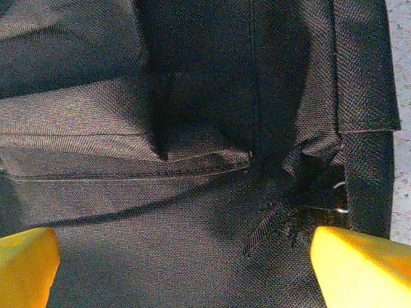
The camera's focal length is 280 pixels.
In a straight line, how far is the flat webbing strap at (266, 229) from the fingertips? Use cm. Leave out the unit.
5.1
